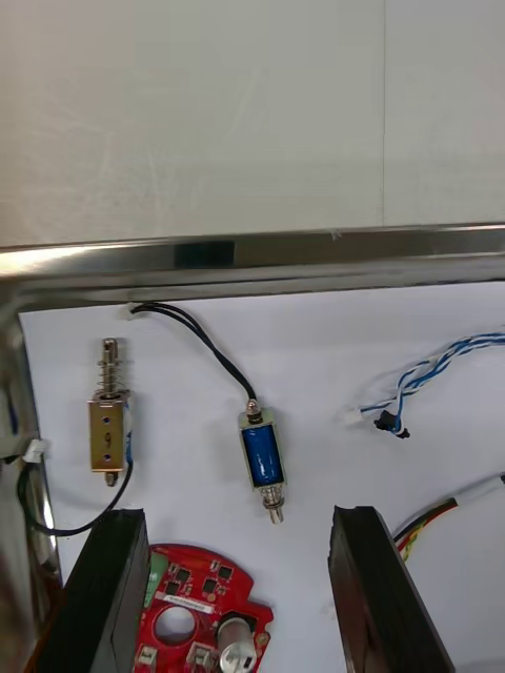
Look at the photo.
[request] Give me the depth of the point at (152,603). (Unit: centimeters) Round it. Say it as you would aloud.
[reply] eighteen centimetres
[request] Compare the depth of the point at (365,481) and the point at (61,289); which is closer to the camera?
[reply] the point at (61,289)
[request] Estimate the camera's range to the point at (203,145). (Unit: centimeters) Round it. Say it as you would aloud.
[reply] sixteen centimetres
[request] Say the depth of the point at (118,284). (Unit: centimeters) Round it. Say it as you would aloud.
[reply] sixteen centimetres
